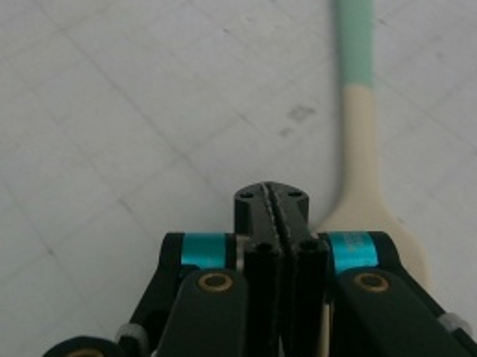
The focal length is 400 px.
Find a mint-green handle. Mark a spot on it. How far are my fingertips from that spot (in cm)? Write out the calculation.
Where the fingertips would meet: pixel (257, 226), depth ≈ 11.2 cm
Mint-green handle: pixel (357, 50), depth ≈ 14.6 cm
Forward = object depth - fingertip depth = 14.6 - 11.2 = 3.4 cm
Right of the fingertips ≈ 3.9 cm
Down from the fingertips ≈ -6.2 cm
Straight-line distance = √(forward² + right² + down²) = √(3.4² + 3.9² + (-6.2)²) = 8.1 cm
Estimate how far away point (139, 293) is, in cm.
10.7
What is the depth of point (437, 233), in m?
0.112
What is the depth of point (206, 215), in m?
0.117
